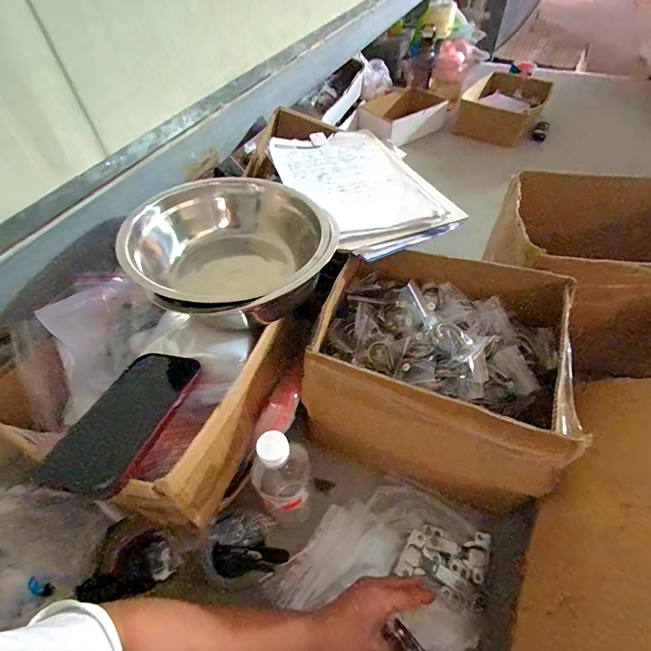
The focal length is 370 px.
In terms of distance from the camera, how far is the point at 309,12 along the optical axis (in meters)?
0.862

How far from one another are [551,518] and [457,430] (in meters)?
0.147

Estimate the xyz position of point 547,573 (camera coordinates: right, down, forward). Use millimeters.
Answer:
(232, 259, 391)

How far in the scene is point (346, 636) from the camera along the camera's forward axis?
38.1cm

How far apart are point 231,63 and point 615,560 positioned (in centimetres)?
100.5

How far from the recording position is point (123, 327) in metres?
0.503

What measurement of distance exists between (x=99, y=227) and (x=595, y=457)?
692 millimetres

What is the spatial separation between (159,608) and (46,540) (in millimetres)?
198

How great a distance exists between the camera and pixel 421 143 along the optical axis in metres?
1.350

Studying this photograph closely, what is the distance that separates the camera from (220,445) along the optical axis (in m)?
0.392

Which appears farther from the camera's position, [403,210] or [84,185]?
[403,210]

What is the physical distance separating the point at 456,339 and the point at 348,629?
13.35 inches

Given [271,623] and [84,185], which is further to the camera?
[84,185]

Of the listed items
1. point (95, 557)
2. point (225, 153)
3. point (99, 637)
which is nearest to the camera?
point (99, 637)

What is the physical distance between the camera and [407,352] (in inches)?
19.24

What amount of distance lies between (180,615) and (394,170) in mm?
689

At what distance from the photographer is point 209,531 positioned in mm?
462

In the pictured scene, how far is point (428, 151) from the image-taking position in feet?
4.502

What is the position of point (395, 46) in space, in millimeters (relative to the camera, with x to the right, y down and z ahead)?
(320, -1273, 1705)

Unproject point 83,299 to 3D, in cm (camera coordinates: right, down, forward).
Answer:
(-32.8, -3.5, 50.6)

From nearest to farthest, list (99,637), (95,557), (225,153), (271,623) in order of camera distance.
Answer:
1. (99,637)
2. (271,623)
3. (95,557)
4. (225,153)

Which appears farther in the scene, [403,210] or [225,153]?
[225,153]

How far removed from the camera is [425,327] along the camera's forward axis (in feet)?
1.647
